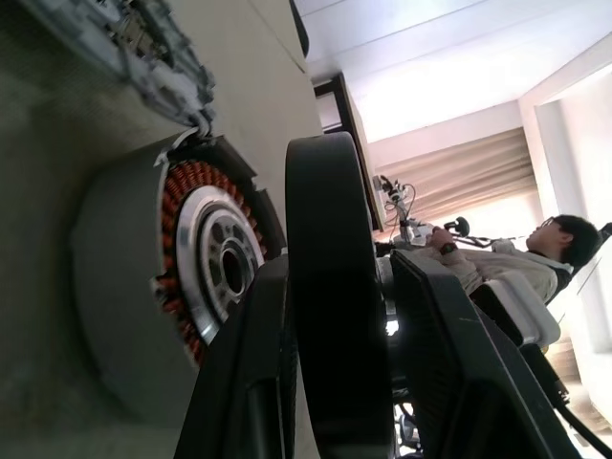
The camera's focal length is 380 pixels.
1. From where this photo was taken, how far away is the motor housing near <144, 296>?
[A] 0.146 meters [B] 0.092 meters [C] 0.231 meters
B
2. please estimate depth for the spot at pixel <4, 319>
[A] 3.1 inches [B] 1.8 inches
A
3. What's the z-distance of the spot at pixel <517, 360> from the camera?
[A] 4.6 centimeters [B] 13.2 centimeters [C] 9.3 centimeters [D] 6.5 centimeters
D
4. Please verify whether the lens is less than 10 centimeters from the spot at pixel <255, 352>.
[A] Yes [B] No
A
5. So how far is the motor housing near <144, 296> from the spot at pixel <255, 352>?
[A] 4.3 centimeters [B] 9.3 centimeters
A
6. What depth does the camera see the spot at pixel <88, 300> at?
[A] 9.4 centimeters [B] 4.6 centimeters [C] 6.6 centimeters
A
